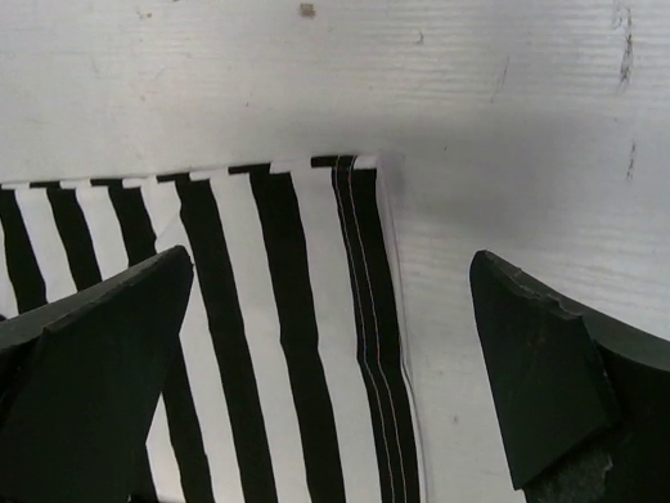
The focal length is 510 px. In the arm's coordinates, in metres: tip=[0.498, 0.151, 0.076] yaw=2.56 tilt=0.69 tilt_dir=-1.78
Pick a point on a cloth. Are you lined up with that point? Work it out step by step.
Cloth: at (286, 411)
Going straight down, the gripper lands at: (376, 214)
Offset right in the picture: about -0.044 m
Offset up in the picture: about -0.104 m
Picture right, in the arm's axes = (cos(yaw), sin(yaw)) = (cos(2.56), sin(2.56)) = (-0.836, 0.549)
Picture up, in the arm's axes = (-sin(yaw), cos(yaw)) = (-0.549, -0.836)
Move = offset right * picture right + offset up * picture up = -0.044 * (-0.836, 0.549) + (-0.104) * (-0.549, -0.836) = (0.094, 0.063) m
Goal = tip + move = (0.498, 0.151) + (0.094, 0.063) = (0.592, 0.214) m
Length of the move = sqrt(0.094^2 + 0.063^2) = 0.113 m
Lined up (within 0.02 m)? 0.113 >= 0.02, so no
